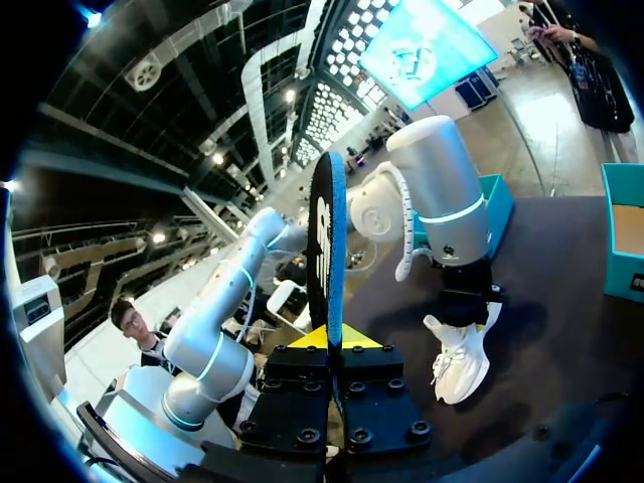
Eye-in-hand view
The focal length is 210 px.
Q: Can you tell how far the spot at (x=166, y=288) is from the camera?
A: 3.2 m
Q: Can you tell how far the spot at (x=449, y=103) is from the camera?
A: 3.9 m
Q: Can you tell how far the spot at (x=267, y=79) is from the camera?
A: 4.2 m
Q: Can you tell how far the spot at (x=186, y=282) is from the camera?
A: 3.9 m
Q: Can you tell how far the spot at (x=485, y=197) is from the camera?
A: 0.6 m
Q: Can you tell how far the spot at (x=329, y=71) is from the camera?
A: 5.3 m
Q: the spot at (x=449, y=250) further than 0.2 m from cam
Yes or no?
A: Yes
